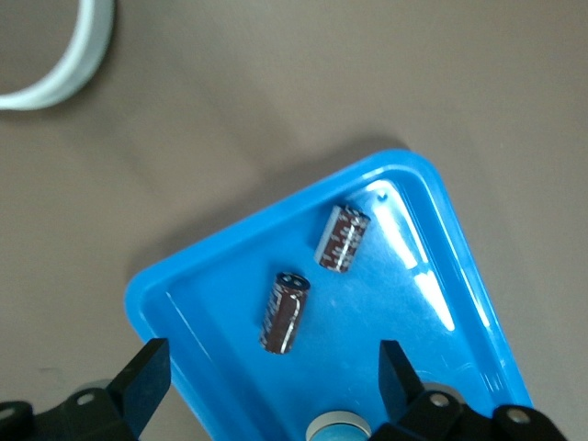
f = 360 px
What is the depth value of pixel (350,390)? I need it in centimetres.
32.9 centimetres
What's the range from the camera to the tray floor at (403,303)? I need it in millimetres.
304 millimetres
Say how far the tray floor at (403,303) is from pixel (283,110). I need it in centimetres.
18.8 centimetres
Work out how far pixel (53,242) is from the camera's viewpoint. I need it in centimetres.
29.8 centimetres
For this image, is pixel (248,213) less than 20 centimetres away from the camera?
nope
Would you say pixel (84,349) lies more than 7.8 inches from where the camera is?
yep
